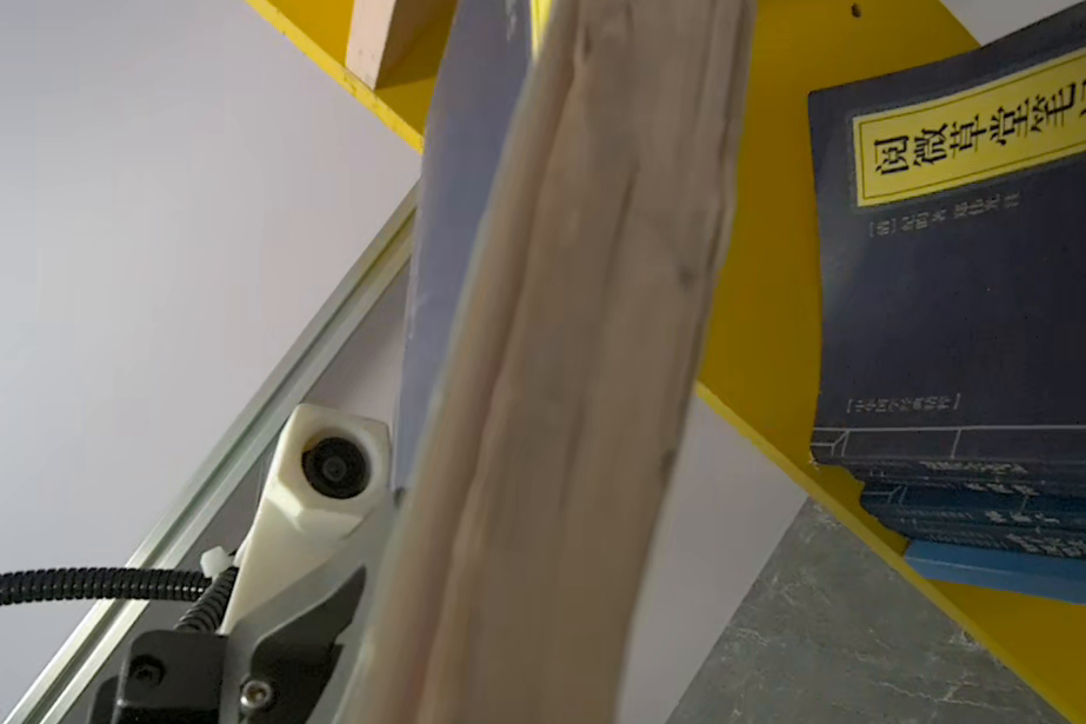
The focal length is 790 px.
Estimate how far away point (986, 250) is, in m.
0.245
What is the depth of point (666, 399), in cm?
7.4
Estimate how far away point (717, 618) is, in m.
0.659
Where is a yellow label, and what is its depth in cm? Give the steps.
Location: (1055, 111)
Endpoints: (993, 81), (1021, 169)
Apparent size = sqrt((1021 - 993)^2 + (169 - 81)^2) = 92 px
True size: about 2.9 cm
Depth = focal length * true size / apparent size = 790 * 2.9 / 92 = 24.9 cm
